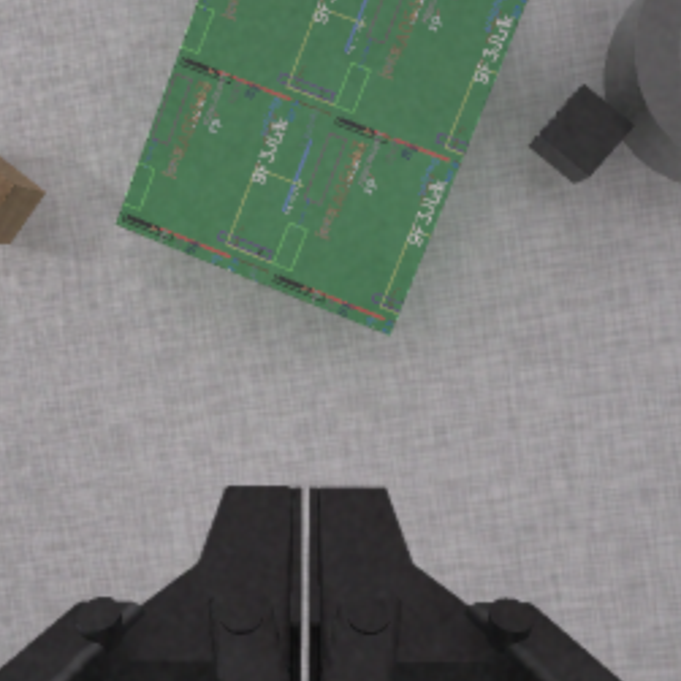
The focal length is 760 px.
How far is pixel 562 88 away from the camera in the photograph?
38.4 centimetres

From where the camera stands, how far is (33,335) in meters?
0.41

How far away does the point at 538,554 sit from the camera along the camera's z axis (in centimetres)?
40.6

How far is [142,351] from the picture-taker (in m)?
0.41

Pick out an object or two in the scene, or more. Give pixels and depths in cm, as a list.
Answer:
- box (321, 109): 34.3 cm
- cube (581, 134): 35.6 cm

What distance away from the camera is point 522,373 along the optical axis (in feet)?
1.31

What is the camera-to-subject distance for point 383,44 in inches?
13.35
